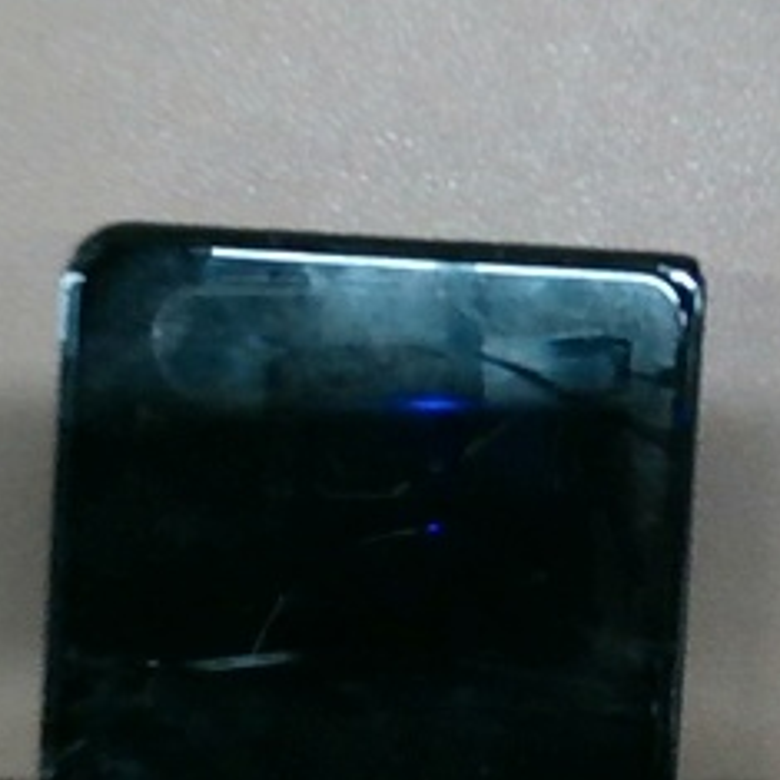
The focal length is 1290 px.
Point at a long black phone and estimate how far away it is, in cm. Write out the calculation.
Position in the image: (366, 615)
Opposite edges: (47, 675), (674, 707)
Span in the image = sqrt((674 - 47)^2 + (707 - 675)^2) = 628 px
Physical span ≈ 6.7 cm
Distance from the camera = focal length * physical span / span in the image = 1290 * 6.7 / 628 = 13.8 cm
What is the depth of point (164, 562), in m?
0.135
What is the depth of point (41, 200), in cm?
15.1
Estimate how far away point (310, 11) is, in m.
0.151
